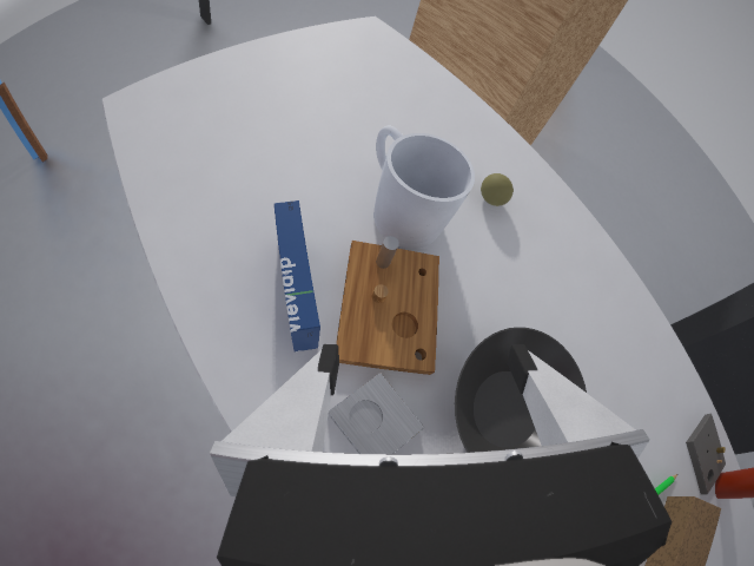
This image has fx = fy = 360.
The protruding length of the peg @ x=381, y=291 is 1.3 cm.
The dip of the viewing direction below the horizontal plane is 64°.
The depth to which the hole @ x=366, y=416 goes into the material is 0.3 cm.
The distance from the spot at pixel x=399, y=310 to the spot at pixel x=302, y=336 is 10.0 cm.
